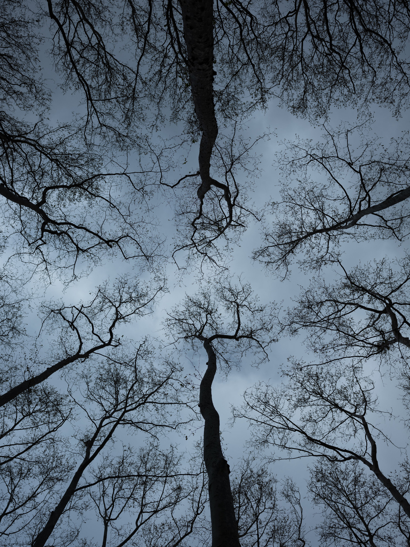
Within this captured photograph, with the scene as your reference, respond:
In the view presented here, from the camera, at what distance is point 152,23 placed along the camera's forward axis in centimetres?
562

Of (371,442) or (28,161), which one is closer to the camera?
(28,161)

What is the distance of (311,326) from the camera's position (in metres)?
9.59

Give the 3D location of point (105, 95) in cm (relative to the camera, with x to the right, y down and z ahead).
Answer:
(-239, -428, 630)

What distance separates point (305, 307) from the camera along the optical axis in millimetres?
9836

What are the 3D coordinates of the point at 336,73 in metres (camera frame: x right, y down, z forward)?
(3.23, -4.89, 6.41)

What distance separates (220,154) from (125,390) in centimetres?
886

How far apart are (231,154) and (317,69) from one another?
9.32ft

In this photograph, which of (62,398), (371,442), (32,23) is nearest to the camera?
(32,23)

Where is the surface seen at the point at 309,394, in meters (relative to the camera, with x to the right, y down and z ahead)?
(3.69, 4.28, 9.23)

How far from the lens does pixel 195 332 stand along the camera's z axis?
970 cm

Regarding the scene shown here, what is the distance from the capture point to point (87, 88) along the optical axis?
5594 millimetres

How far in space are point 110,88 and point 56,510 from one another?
1058 cm

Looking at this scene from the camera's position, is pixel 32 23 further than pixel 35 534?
No

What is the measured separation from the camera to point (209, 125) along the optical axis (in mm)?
5727

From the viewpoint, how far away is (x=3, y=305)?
26.4 feet

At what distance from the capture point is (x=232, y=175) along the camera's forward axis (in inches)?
295

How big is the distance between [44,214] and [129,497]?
31.8ft

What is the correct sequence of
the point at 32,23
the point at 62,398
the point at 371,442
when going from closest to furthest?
the point at 32,23, the point at 371,442, the point at 62,398

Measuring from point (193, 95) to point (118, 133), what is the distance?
7.80 feet

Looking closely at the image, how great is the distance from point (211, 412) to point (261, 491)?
8194 mm

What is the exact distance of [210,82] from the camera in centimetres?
473

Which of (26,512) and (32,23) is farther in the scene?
(26,512)
